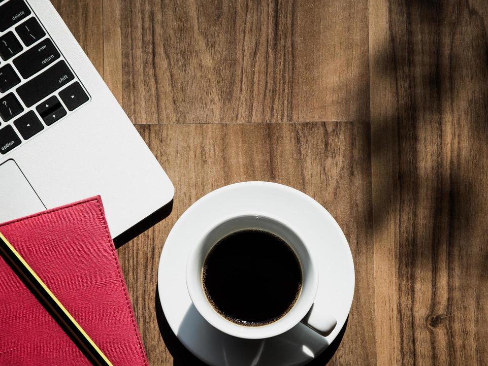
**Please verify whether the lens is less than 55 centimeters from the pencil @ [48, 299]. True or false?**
True

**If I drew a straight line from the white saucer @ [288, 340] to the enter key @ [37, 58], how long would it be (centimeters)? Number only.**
27.5

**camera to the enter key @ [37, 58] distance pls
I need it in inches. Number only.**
15.1

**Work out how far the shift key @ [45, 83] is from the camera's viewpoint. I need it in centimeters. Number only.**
38.2

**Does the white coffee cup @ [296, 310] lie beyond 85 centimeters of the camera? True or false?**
False

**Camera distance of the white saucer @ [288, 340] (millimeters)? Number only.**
383

